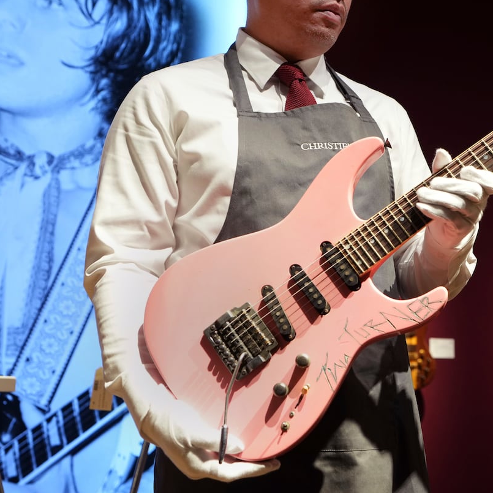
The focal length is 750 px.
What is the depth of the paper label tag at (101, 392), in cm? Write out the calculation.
Opposite edges: (101, 367), (98, 410)
Real size ≈ 14.4 cm
Size in the image = √((101 − 98)² + (410 − 367)²) = 43 px
Distance = focal length × real size ÷ size in the image = 750 × 14.4 ÷ 43 = 251.2 cm
